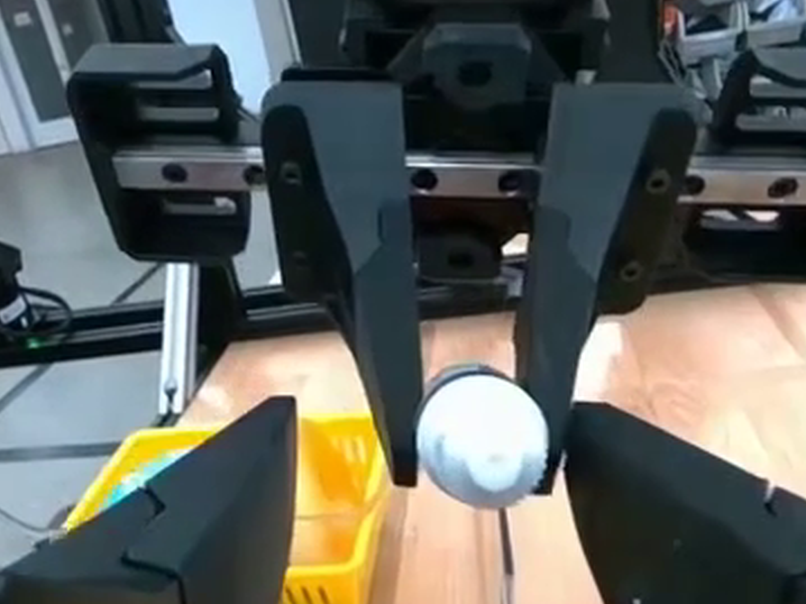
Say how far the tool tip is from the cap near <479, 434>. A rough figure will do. 2 cm
